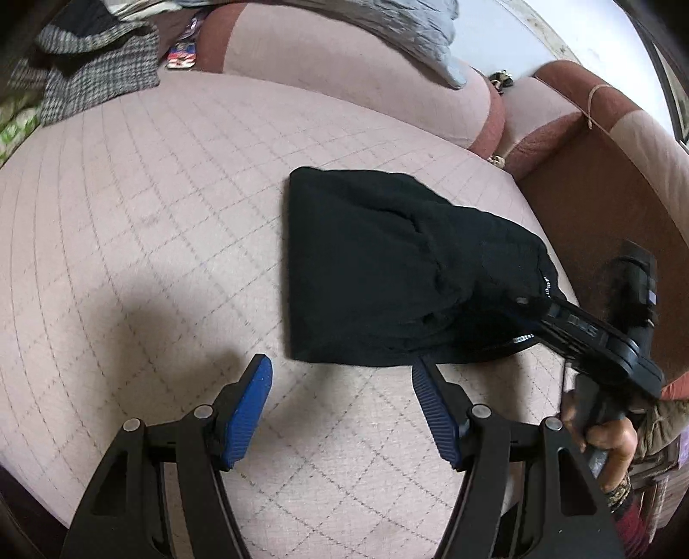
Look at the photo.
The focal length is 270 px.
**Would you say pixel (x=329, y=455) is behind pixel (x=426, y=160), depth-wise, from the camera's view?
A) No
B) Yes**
A

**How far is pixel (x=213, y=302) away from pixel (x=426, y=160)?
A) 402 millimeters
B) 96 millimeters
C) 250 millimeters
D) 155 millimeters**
A

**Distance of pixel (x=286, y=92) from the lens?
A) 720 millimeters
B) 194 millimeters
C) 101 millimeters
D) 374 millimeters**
D

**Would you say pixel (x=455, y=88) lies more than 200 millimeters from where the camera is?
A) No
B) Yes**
B

